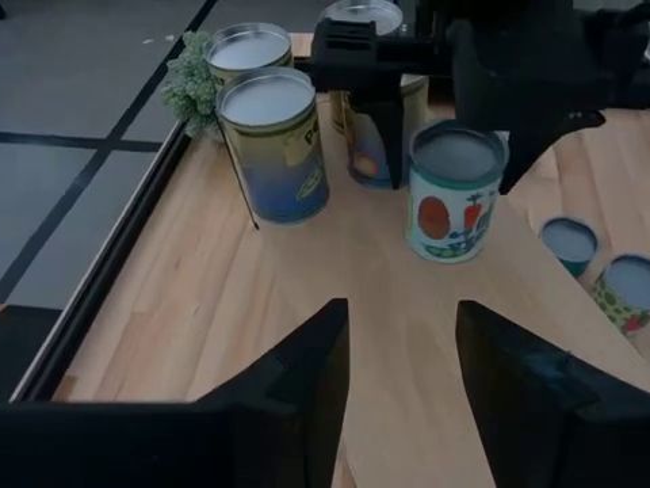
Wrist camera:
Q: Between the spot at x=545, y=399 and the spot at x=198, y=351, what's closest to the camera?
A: spot at x=545, y=399
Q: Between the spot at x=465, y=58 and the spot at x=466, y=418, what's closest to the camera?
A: spot at x=465, y=58
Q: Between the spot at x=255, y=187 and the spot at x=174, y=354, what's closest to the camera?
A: spot at x=255, y=187
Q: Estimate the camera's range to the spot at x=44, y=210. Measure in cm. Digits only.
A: 198.2
